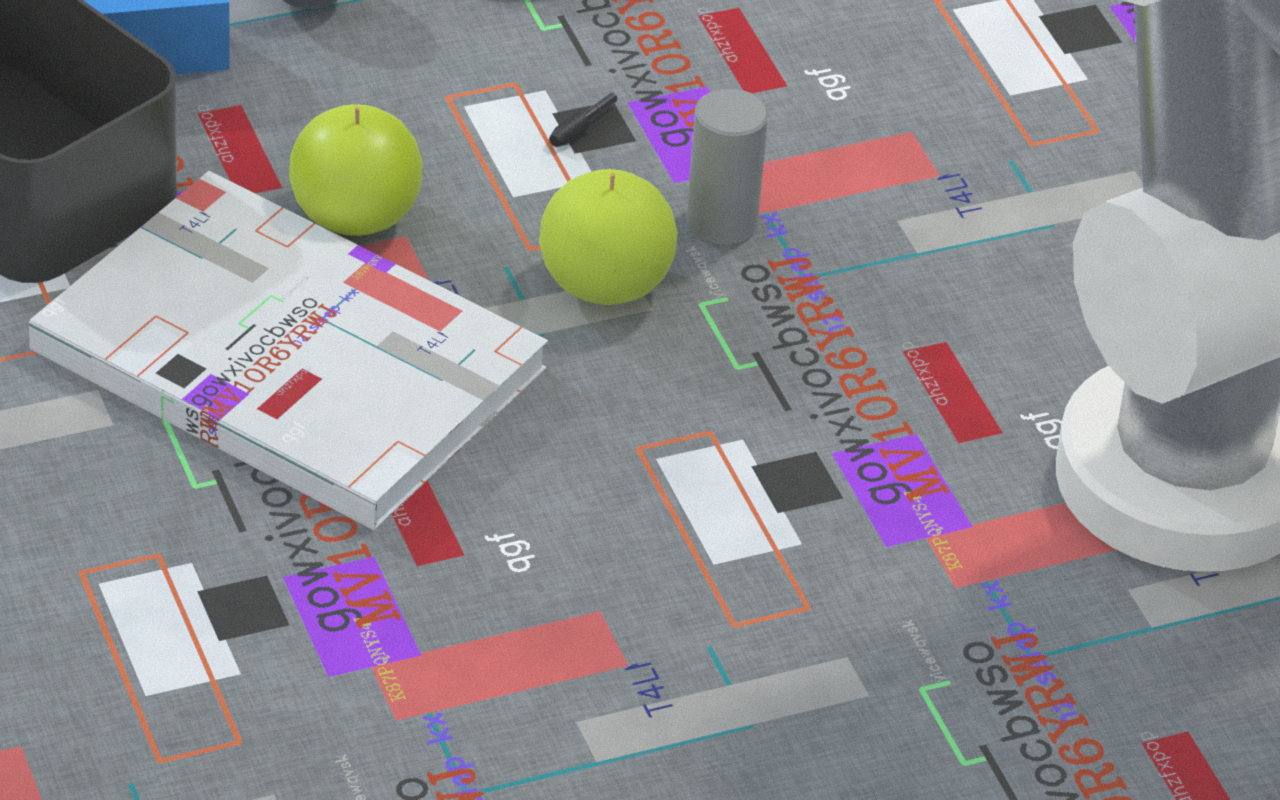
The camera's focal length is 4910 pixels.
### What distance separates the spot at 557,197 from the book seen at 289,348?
0.17 m

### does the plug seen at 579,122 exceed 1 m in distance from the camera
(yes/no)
yes

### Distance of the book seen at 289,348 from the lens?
2.64 m

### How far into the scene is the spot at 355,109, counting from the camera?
2.70 m

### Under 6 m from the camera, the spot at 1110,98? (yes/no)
yes

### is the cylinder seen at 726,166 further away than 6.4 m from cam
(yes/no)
no

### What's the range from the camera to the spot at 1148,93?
2.46 m

